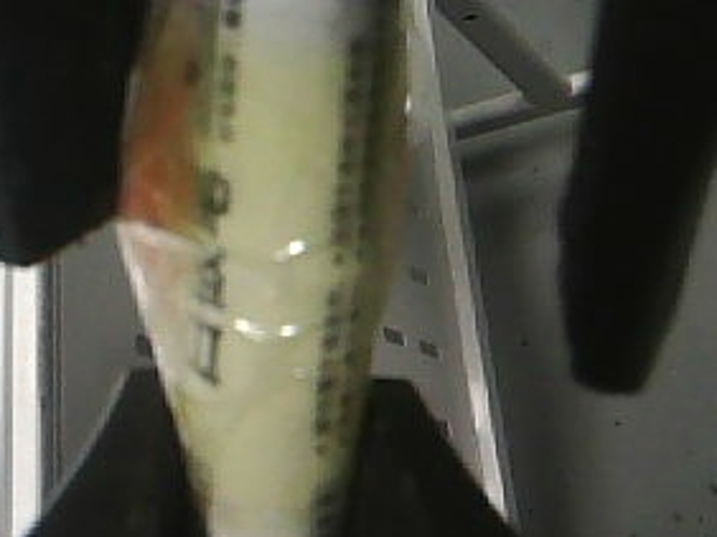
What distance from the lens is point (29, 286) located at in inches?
11.82

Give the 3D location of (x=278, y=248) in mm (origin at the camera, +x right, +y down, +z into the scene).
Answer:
(-6, -2, 96)

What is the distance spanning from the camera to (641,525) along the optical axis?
3.593ft

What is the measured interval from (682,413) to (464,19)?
1.322 feet

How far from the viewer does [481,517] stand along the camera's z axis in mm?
91

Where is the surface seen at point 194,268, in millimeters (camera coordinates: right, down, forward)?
(-13, 0, 97)

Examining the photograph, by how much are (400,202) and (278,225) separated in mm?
11

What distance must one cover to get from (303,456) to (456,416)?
1.882 ft

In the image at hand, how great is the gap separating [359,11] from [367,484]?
0.117 ft

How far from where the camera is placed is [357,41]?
91 millimetres

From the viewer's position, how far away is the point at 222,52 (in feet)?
0.295

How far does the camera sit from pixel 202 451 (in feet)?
0.333

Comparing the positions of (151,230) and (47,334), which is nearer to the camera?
(151,230)

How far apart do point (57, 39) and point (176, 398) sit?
31 mm

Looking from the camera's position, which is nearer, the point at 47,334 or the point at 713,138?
the point at 713,138

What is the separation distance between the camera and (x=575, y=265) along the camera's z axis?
0.293 feet

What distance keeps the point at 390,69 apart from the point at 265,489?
3.7 cm

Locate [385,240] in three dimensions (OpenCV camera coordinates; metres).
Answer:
(0.002, -0.002, 0.100)

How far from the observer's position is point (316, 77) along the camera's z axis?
91 millimetres

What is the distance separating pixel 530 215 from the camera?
120.1 centimetres
